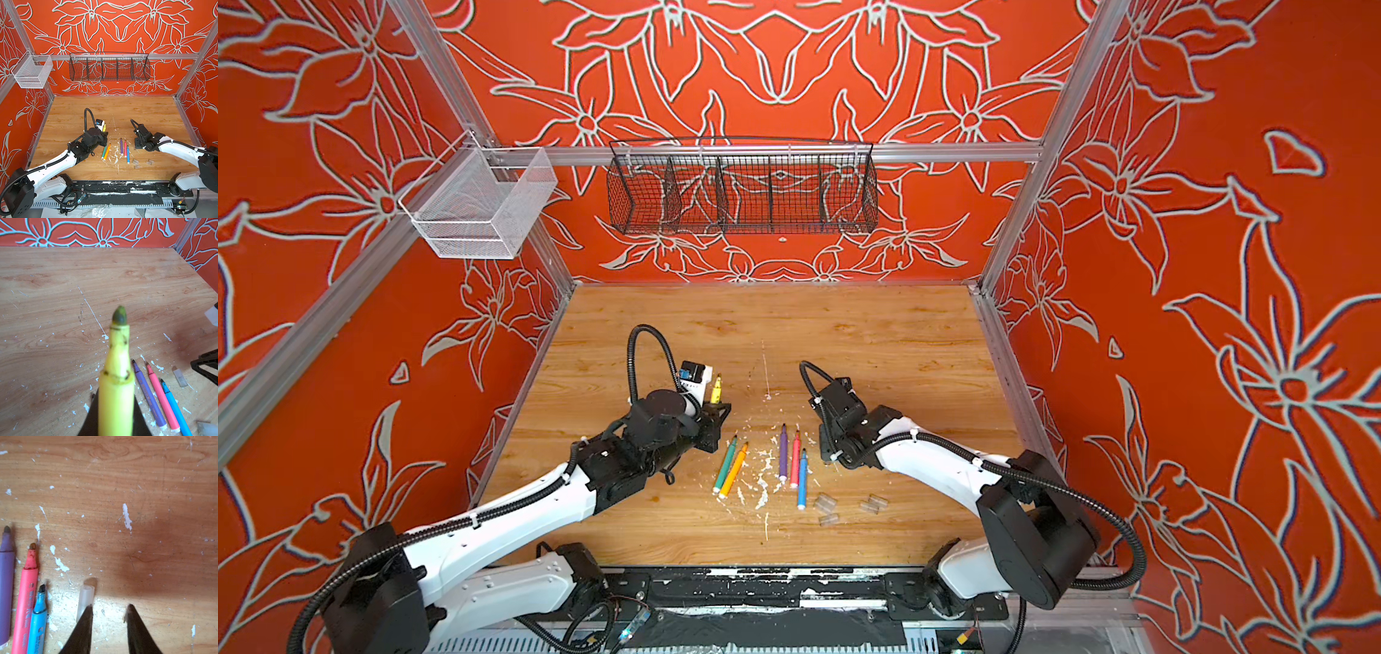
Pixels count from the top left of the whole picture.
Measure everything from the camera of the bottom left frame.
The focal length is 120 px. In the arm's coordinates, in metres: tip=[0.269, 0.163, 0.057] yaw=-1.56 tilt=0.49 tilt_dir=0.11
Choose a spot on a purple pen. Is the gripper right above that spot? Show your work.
Purple pen: at (2, 596)
Spot straight below the gripper: (110, 590)
Offset right in the image ≈ -0.113 m
Offset up in the image ≈ -0.003 m
Image right, in the arm's axes = (cos(yaw), sin(yaw)) = (cos(-1.56), sin(-1.56)) = (0.011, -1.000)
Image up, in the arm's axes = (-sin(yaw), cos(yaw)) = (1.000, 0.011)
Move = offset right · image right + offset up · image up = -0.113 · (0.011, -1.000) + (-0.003) · (1.000, 0.011) = (-0.004, 0.113) m
New position = tip + move = (0.269, 0.163) + (-0.004, 0.113) = (0.265, 0.276) m
Distance to move = √((-0.004)² + 0.113²) = 0.113 m
Lined up (within 0.02 m)? 0.113 ≥ 0.02, so no
